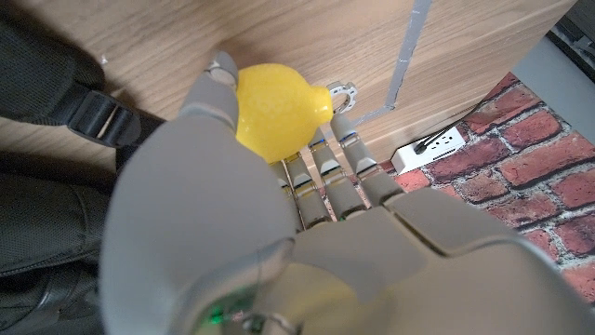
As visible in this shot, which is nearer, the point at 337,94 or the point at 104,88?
the point at 104,88

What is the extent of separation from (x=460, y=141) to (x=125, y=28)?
0.582 metres

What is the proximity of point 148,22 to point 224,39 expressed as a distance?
4.7 cm

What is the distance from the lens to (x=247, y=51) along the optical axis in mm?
168

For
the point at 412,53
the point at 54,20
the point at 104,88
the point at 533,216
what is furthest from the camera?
the point at 533,216

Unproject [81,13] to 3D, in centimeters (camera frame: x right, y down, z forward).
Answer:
(-12.0, -8.3, 11.8)

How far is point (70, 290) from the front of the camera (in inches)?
7.53

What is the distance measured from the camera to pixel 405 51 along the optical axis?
225 mm

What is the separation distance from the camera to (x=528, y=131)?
0.462 m

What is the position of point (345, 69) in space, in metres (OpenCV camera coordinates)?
(0.056, -0.101, 0.219)

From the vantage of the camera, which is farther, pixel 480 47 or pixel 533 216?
pixel 533 216

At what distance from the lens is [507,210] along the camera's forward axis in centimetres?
44.5

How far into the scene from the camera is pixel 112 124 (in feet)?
0.491

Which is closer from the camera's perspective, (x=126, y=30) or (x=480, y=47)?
(x=126, y=30)

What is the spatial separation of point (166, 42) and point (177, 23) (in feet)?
0.049

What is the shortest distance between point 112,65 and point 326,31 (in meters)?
0.164

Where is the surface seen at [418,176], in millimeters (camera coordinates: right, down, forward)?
(322, 8, 529)

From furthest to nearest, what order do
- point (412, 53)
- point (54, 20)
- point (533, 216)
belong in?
point (533, 216)
point (412, 53)
point (54, 20)

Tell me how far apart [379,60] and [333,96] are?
0.193ft

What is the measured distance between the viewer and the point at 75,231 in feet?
0.547

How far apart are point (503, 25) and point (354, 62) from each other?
186 mm

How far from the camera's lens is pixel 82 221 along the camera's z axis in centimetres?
17.0

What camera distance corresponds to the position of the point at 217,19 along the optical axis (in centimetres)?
14.1
